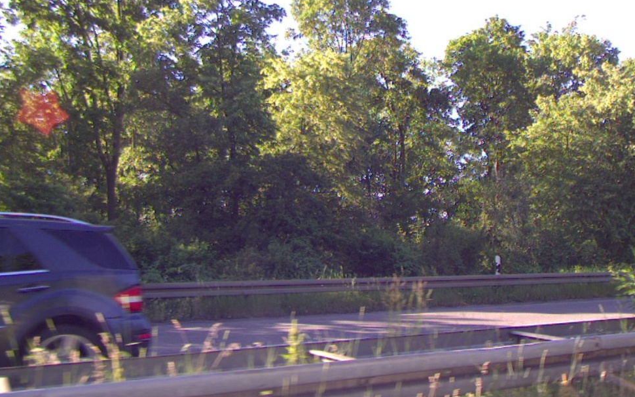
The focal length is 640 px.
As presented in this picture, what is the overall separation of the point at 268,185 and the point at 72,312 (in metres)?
15.0

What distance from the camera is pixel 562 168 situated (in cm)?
2814

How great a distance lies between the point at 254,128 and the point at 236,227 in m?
3.97

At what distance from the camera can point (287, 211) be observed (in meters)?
20.2

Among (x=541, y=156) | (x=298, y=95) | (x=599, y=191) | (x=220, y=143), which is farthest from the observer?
(x=541, y=156)

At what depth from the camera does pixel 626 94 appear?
2741cm

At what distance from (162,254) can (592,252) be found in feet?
77.9

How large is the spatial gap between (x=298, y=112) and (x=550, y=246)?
42.5 feet

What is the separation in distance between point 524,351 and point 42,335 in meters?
4.24

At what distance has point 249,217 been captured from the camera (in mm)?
19308

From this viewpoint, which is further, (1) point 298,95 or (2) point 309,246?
(1) point 298,95

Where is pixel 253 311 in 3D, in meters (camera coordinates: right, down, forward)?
(-0.72, 1.22, 7.16)

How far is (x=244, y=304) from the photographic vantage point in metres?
7.12

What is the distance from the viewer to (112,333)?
242 inches

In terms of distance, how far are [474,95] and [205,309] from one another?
134ft

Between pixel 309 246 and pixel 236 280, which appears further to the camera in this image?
pixel 309 246

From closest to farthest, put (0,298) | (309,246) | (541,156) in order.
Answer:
1. (0,298)
2. (309,246)
3. (541,156)

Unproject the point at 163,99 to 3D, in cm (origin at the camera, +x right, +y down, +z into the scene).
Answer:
(-529, -324, 2228)

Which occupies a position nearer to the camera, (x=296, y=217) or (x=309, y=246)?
(x=309, y=246)

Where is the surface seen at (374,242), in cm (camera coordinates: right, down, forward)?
(185, 137, 2115)

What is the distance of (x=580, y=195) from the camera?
1090 inches

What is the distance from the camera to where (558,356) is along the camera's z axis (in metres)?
4.86

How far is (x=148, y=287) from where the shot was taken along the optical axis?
644cm
